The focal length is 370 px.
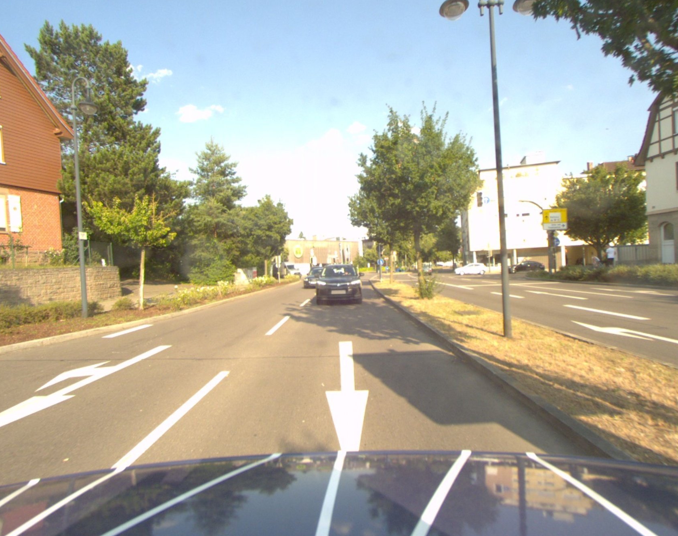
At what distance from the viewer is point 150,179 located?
19.7m

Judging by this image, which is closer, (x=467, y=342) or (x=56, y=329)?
(x=467, y=342)

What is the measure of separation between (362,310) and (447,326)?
530cm

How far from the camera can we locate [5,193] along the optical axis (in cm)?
1671

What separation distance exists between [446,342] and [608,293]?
46.2 ft

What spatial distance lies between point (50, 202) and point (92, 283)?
5.13 meters

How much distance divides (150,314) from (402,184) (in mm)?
9547

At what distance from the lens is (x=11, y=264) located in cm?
1448

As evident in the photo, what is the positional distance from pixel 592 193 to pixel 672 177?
932 centimetres

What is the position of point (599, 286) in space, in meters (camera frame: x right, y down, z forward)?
(14.50, 1.04, 20.36)

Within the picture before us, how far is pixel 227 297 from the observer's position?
60.9 feet

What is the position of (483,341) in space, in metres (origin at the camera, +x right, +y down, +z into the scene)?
(2.81, 1.44, 7.15)

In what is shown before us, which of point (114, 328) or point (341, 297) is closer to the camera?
point (114, 328)

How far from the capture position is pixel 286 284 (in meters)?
30.6

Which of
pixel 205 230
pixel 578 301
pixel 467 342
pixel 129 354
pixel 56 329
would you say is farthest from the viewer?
pixel 205 230

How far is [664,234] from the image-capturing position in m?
20.4

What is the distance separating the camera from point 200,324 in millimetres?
11198

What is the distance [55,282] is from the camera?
15772mm

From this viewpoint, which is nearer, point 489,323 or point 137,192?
point 489,323

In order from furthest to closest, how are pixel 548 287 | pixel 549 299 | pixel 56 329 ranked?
pixel 548 287 > pixel 549 299 > pixel 56 329

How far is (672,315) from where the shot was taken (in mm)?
10334

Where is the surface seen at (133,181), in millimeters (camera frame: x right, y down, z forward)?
(-10684, -4452, 19129)

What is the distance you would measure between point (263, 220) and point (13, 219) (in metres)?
13.8
